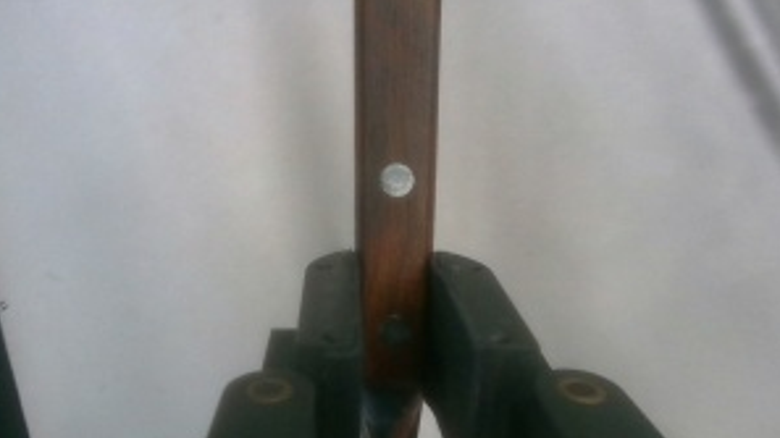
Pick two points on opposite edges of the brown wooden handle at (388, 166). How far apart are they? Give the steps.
True size ≈ 1.1 cm
Endpoints: (358, 166), (434, 166)
Apparent size = 434 − 358 = 76 px
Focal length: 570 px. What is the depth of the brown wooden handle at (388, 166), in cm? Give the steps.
Distance from the camera = focal length × true size ÷ apparent size = 570 × 1.1 ÷ 76 = 8.2 cm
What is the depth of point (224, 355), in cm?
15.8
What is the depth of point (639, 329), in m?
0.15
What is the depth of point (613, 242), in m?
0.16
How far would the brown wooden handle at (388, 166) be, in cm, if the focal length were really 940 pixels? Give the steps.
Distance from the camera = focal length × true size ÷ apparent size = 940 × 1.1 ÷ 76 = 13.6 cm
